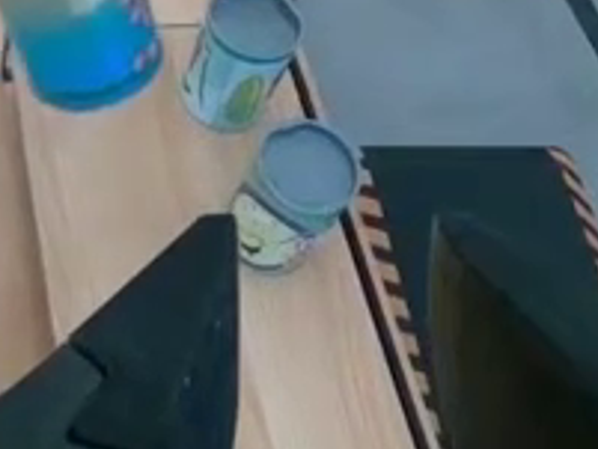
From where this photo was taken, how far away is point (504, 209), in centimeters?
about 186.5 cm

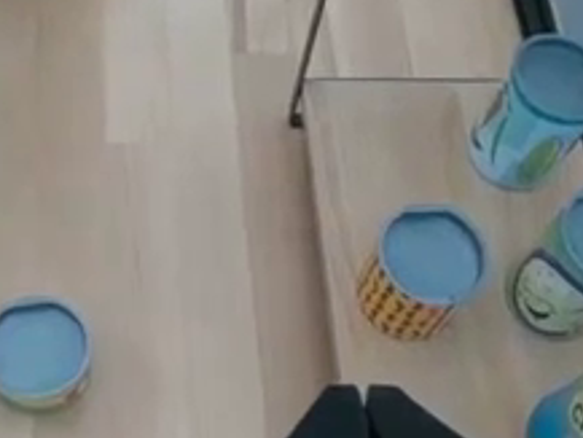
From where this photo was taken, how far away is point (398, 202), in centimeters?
about 58.0 cm

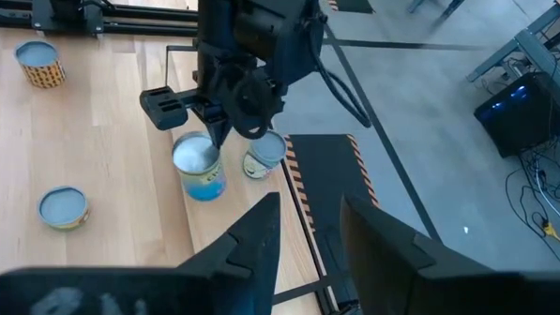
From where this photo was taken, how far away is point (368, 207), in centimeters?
about 9.2 cm

